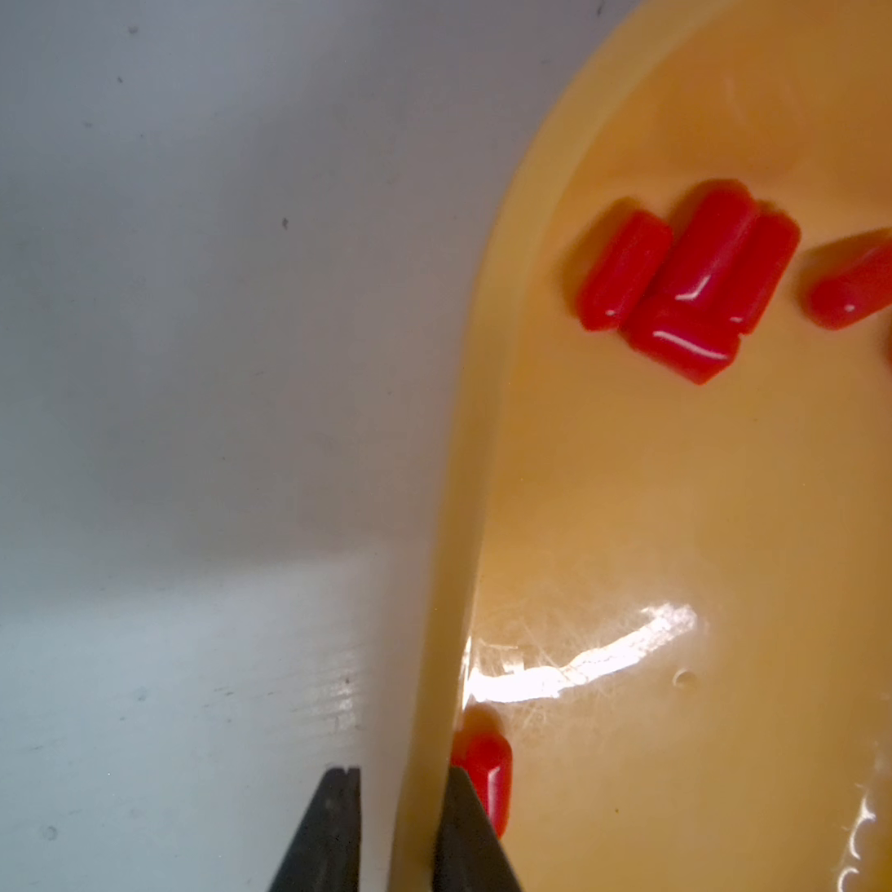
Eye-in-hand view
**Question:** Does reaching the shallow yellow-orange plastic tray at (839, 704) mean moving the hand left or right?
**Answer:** right

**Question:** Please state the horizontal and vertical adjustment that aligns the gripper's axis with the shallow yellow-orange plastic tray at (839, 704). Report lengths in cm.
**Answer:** right by 12.1, down by 3.0

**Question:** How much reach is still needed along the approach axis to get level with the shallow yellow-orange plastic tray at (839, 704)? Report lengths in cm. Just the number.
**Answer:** 4.5

